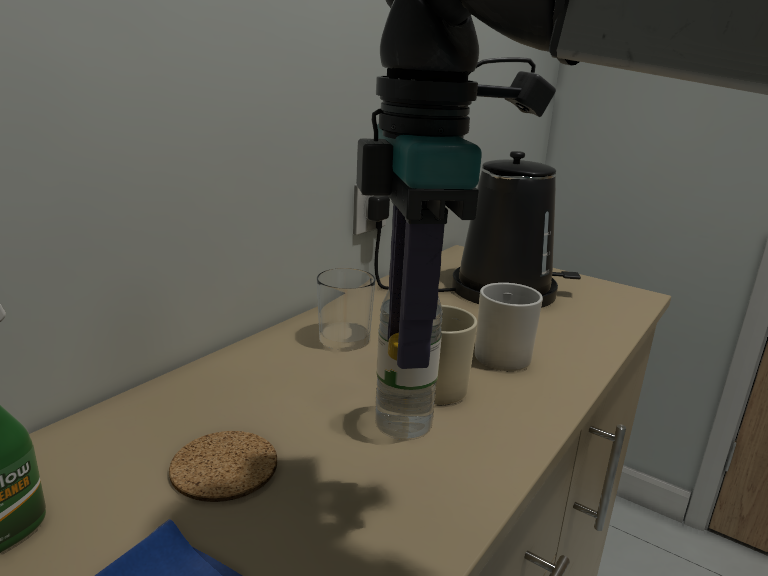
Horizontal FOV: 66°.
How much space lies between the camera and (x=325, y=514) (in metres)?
0.52

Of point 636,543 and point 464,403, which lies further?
point 636,543

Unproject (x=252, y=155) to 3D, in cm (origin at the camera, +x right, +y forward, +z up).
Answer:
(-16.8, 75.7, 16.9)

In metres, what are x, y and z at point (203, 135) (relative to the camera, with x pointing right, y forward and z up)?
(-0.210, 0.688, 0.177)

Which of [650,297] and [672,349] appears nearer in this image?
[650,297]

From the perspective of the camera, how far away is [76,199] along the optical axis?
585 mm

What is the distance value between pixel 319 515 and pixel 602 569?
1.25 m

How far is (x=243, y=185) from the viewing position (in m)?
0.76

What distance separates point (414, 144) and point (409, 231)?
0.07 meters

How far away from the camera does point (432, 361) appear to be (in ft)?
1.95

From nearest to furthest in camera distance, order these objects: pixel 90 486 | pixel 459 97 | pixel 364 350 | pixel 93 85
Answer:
pixel 459 97 < pixel 90 486 < pixel 93 85 < pixel 364 350

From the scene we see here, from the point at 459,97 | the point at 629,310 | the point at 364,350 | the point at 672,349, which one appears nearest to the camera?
the point at 459,97

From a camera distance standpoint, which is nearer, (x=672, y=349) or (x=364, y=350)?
(x=364, y=350)

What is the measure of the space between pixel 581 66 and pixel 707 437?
102.0 centimetres

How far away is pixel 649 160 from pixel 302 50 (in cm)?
102.2

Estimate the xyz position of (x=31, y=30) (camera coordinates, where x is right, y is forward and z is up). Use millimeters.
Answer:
(-307, 516, 224)

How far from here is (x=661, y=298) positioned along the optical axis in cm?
104.3

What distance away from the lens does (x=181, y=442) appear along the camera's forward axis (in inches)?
23.61

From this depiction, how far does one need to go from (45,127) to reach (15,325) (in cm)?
19.0

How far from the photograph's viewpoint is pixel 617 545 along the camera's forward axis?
1.56 meters

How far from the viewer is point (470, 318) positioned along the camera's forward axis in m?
0.70

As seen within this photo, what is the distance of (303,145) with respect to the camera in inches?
32.61

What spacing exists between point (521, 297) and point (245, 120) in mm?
425
